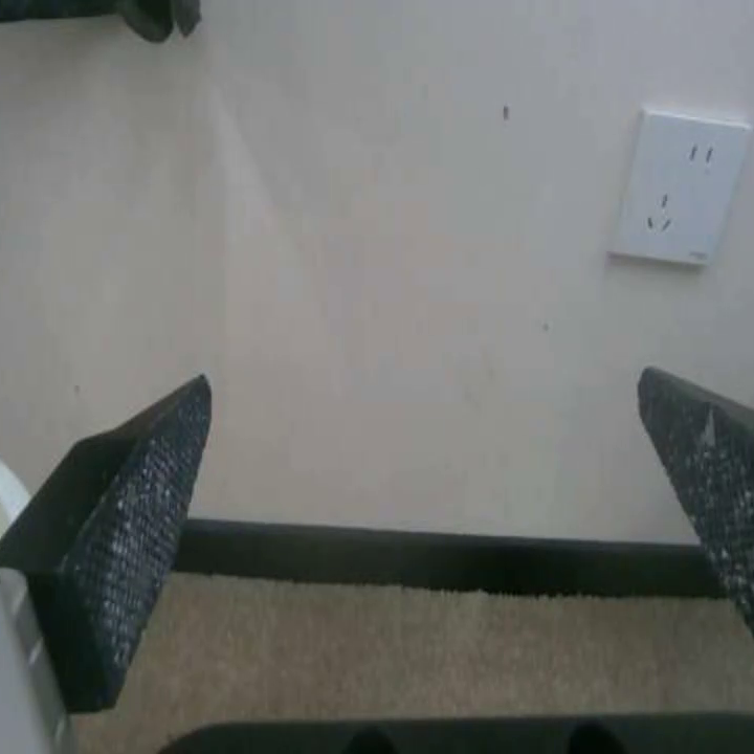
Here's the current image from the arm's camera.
For the white wall socket near <679, 186>, the width is 3.5 inches.
From where the picture was taken, the white wall socket near <679, 186> is about 16.0 inches away.
